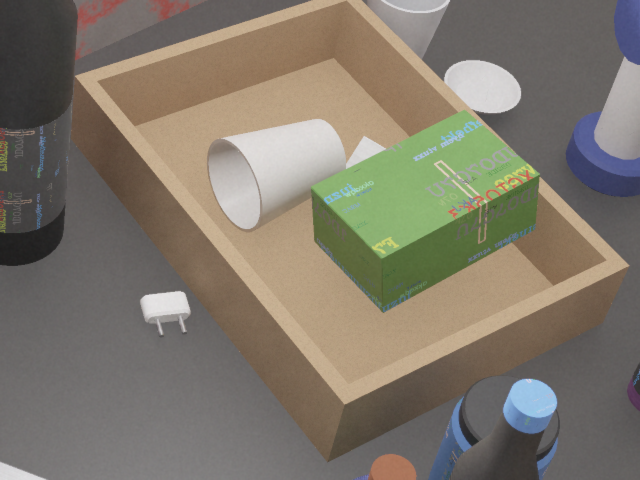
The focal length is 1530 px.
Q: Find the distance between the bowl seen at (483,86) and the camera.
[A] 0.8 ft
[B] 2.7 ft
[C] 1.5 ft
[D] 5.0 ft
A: [D]
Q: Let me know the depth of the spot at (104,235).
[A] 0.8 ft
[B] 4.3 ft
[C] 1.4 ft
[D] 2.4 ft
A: [B]
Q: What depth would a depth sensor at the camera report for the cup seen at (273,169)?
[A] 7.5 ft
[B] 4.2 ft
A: [B]
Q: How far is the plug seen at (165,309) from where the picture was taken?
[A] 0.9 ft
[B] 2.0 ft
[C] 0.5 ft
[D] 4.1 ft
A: [D]
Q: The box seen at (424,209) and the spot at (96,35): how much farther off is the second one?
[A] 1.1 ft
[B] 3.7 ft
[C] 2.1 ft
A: [C]
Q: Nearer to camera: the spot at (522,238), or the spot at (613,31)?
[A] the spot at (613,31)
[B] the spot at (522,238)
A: [B]
